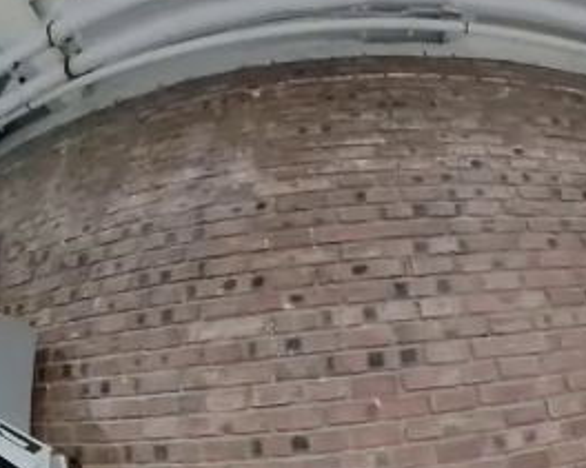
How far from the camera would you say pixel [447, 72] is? about 1277 mm
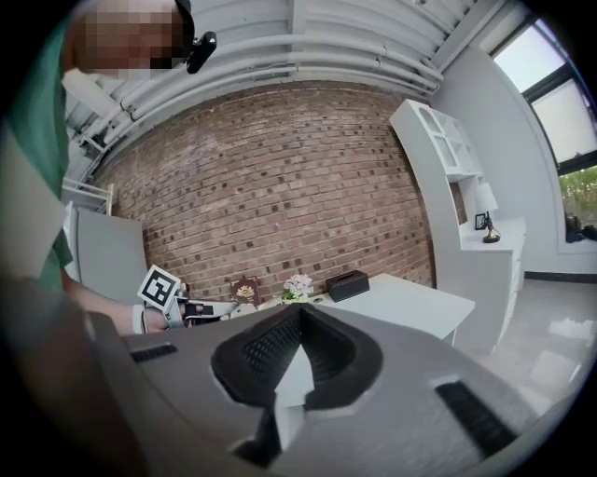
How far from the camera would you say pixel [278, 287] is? about 819 mm
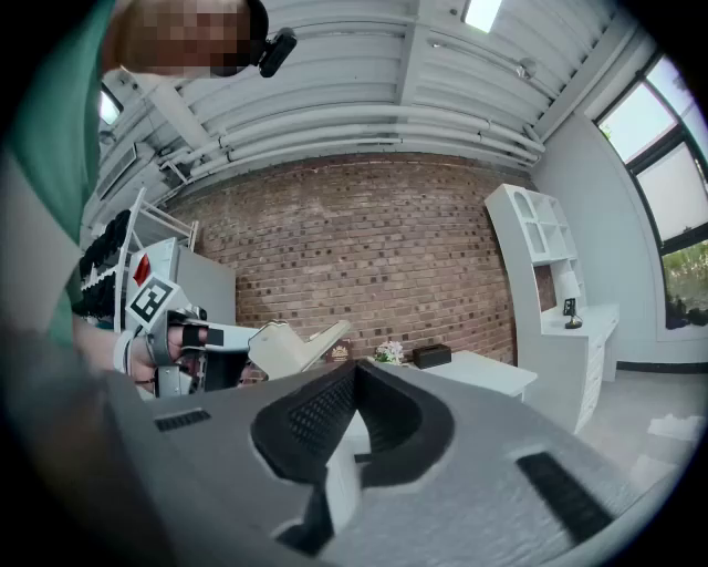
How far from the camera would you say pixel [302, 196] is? about 1281 mm
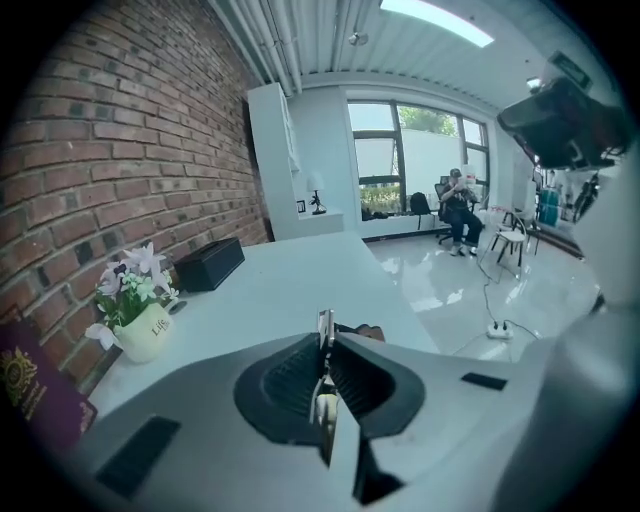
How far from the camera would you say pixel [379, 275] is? about 338 mm
